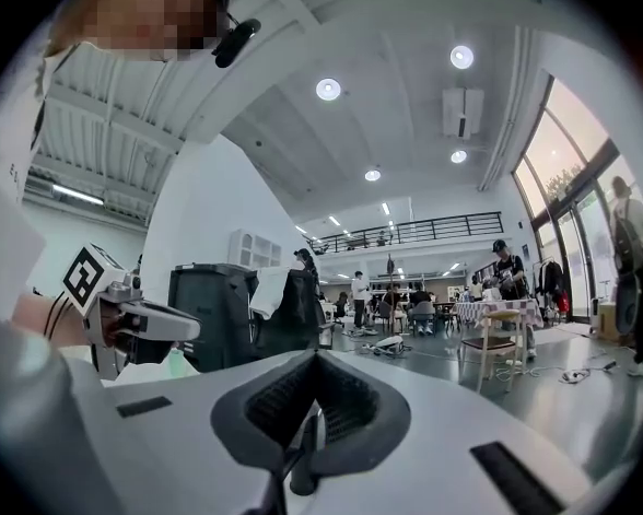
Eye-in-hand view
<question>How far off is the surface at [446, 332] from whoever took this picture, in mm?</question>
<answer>Close to 3095 mm.</answer>
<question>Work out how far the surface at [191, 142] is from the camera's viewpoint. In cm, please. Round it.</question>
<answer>126 cm or so.</answer>
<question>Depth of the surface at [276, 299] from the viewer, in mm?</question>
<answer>It's 833 mm away.</answer>
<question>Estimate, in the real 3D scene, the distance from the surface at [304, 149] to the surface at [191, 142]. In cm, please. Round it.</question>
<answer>About 455 cm, straight-line.</answer>
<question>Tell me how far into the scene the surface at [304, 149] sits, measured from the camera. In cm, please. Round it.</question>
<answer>That's 504 cm.</answer>
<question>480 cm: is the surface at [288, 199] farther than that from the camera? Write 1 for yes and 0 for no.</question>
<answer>1</answer>
